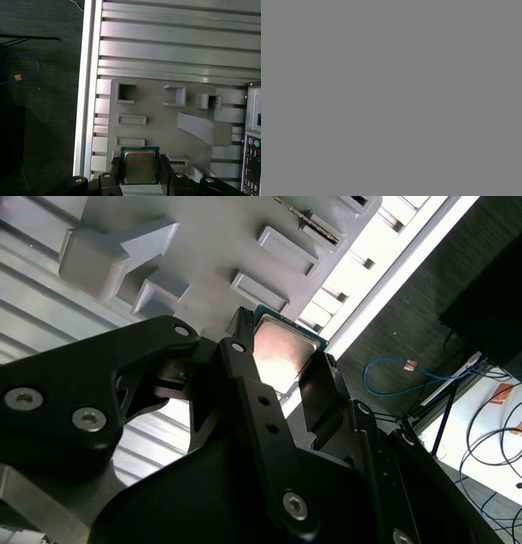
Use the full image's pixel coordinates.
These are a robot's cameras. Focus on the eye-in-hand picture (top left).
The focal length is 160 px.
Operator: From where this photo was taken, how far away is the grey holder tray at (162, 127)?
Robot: roughly 330 millimetres
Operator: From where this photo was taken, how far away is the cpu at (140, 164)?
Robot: roughly 151 millimetres
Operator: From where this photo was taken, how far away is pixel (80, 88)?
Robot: roughly 329 millimetres
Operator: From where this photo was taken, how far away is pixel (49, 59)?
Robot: roughly 1164 millimetres
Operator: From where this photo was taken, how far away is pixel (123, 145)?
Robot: roughly 318 millimetres
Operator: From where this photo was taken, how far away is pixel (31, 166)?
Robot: roughly 1159 millimetres
